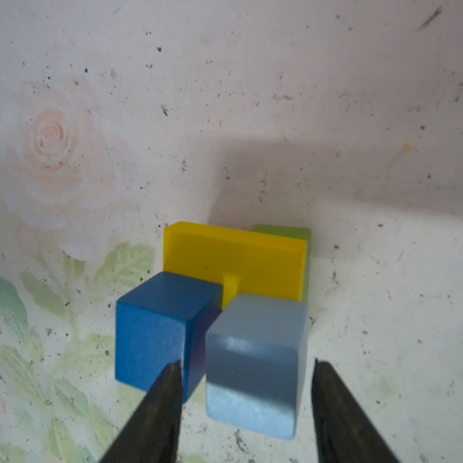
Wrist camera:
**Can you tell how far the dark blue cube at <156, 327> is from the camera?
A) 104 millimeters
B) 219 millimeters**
A

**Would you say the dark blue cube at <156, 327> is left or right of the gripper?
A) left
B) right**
A

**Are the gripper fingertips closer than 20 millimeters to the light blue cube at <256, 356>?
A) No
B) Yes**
B

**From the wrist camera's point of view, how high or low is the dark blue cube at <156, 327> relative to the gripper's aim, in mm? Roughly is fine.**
Up 6 millimeters

